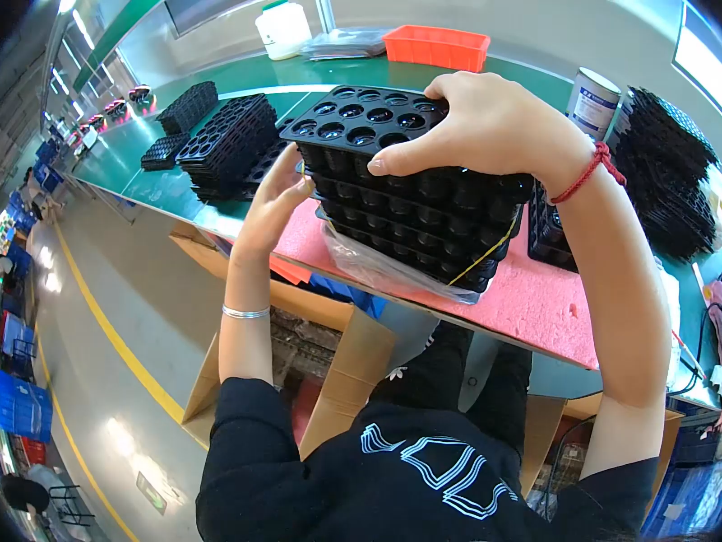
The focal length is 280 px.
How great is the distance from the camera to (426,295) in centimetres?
30.6

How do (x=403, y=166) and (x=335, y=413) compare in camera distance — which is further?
(x=335, y=413)

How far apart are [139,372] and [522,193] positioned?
5.323 ft

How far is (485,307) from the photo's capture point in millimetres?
292

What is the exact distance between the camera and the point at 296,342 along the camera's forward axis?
973 mm

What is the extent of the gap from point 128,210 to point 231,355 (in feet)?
7.357

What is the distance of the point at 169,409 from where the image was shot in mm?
1022

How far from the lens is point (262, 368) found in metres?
0.314

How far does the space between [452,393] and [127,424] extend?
66.79 inches

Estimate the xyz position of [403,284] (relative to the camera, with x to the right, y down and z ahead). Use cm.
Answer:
(4.8, 1.4, 30.9)

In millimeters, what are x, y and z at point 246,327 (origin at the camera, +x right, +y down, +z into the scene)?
(-141, 68, 316)

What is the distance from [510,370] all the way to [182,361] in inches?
71.27

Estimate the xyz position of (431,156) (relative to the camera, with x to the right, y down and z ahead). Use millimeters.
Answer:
(39, -65, 145)

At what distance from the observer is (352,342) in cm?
76.4

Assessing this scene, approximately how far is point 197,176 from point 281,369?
77.0 cm

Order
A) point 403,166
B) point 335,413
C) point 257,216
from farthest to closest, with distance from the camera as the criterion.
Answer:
point 335,413 → point 257,216 → point 403,166

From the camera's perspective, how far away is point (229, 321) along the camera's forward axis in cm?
31.3

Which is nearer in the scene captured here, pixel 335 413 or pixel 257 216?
pixel 257 216

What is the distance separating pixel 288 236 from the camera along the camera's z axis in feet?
1.220

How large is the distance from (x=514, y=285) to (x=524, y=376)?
58.1 cm

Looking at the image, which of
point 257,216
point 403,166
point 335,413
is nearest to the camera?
point 403,166

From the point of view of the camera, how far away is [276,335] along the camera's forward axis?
1023mm
